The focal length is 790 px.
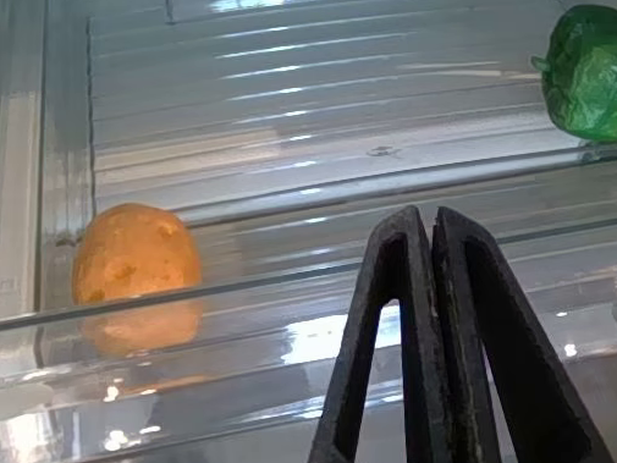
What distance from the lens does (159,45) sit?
1.861ft

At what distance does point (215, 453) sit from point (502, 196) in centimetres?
28.3

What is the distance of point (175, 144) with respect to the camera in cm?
52.5

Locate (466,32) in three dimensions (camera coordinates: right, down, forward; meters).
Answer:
(0.117, -0.145, 0.577)

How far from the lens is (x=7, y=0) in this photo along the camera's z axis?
0.493 meters

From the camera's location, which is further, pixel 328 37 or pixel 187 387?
pixel 328 37

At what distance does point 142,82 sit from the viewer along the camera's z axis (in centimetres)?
55.0

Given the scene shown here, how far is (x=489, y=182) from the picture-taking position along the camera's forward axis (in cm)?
52.7

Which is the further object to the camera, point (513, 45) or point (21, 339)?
point (513, 45)

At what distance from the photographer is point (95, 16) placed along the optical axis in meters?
0.573

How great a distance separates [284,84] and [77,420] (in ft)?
1.078

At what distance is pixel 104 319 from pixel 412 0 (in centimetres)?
41.8

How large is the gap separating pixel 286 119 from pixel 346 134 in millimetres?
42

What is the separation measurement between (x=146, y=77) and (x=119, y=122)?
43 millimetres

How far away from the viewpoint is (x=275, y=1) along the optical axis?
59.2 centimetres

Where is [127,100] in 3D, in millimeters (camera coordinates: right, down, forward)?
(-119, -86, 542)

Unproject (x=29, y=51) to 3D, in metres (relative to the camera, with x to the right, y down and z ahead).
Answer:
(-0.161, -0.104, 0.479)

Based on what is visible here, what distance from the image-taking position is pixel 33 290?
36.7 centimetres

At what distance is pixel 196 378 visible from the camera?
274 millimetres

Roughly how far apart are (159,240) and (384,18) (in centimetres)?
28.8
